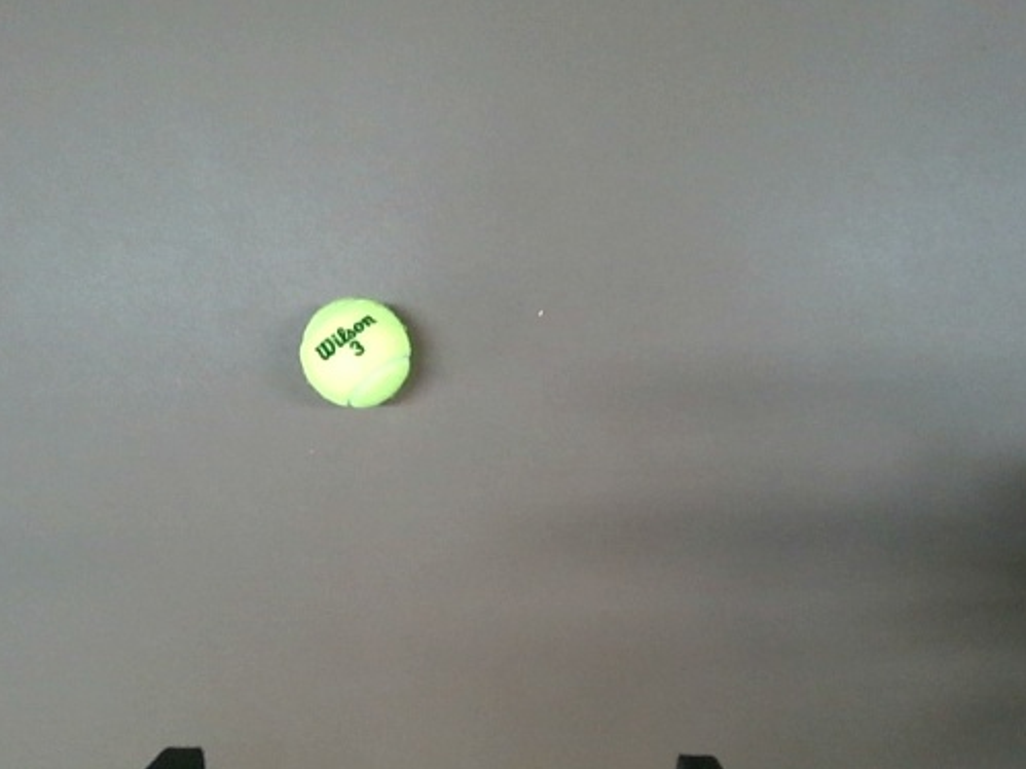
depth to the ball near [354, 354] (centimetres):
47.8
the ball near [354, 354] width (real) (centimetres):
6.6
